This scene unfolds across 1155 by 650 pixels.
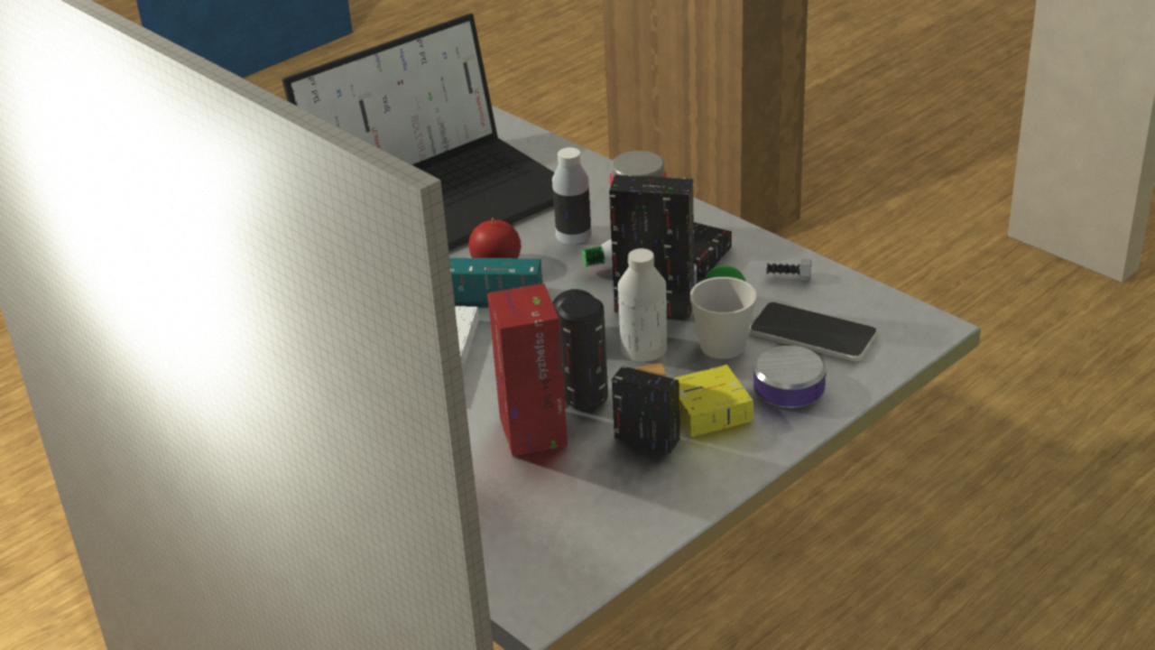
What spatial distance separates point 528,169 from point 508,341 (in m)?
0.66

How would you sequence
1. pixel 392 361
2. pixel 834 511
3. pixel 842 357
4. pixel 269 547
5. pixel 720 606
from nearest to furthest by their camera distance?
pixel 392 361, pixel 269 547, pixel 842 357, pixel 720 606, pixel 834 511

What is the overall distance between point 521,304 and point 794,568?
1.15 meters

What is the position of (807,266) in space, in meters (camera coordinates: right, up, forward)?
(0.299, 0.076, 2.072)

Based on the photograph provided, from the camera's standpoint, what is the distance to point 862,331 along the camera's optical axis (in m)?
1.97

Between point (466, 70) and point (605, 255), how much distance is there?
43.7 cm

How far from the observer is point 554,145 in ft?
7.95

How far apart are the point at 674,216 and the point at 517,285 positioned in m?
0.24

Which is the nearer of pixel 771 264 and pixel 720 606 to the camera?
pixel 771 264

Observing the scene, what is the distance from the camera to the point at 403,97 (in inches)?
91.26

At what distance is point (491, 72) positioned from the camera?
14.324 ft

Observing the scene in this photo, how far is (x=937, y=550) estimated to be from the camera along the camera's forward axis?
2.74m

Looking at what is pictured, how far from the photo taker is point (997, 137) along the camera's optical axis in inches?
154.54

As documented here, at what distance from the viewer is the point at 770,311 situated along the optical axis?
2.02 meters

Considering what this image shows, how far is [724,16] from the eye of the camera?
3.25 meters

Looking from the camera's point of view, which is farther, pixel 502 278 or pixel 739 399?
pixel 502 278

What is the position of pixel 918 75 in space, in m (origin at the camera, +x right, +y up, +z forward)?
(0.904, 0.662, 4.224)
